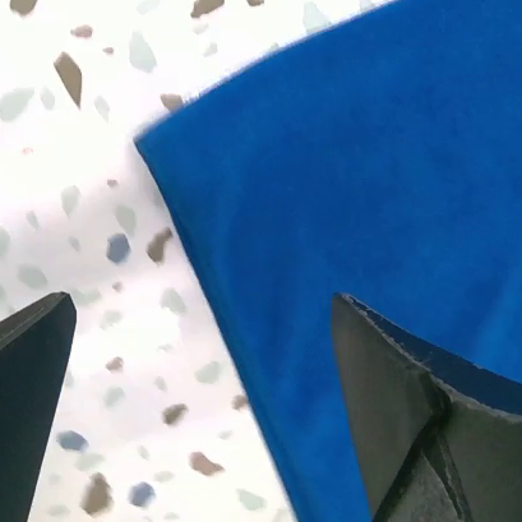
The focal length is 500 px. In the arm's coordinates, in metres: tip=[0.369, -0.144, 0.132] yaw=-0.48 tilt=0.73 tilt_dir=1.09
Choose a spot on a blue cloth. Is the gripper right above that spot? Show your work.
Blue cloth: pixel (421, 161)
Where the gripper would land: (208, 242)
Error right in the picture ≈ 0.112 m
Error up in the picture ≈ 0.043 m
Picture right, in the arm's axes = (cos(yaw), sin(yaw)) = (cos(-0.48), sin(-0.48)) = (0.887, -0.462)
Picture up, in the arm's axes = (-sin(yaw), cos(yaw)) = (0.462, 0.887)
Move = error right × picture right + error up × picture up = 0.112 × (0.887, -0.462) + 0.043 × (0.462, 0.887) = (0.119, -0.014) m
New position = tip + move = (0.369, -0.144) + (0.119, -0.014) = (0.488, -0.158) m
Length of the move = √(0.119² + (-0.014)²) = 0.120 m
Lined up (within 0.02 m)? 0.120 ≥ 0.02, so no
